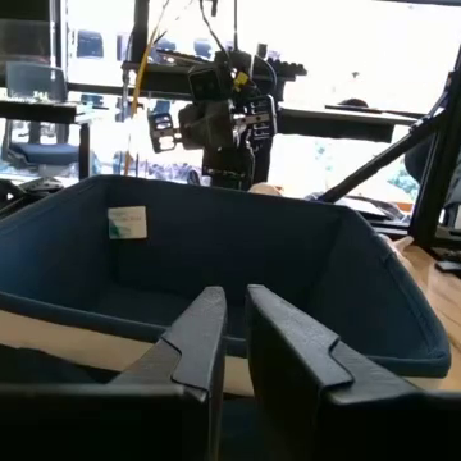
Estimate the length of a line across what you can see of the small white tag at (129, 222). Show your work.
True span: about 4.2 cm
Edge pixels: (109, 222), (145, 222)
Span in the image = 145 - 109 = 36 px
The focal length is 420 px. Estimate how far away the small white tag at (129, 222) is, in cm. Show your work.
Distance from the camera = focal length * true span / span in the image = 420 * 4.2 / 36 = 49.0 cm
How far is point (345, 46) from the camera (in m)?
2.141
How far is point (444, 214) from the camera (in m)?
0.833
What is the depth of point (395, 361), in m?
0.186
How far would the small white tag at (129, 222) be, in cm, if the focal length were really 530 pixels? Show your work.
Distance from the camera = focal length * true span / span in the image = 530 * 4.2 / 36 = 61.8 cm
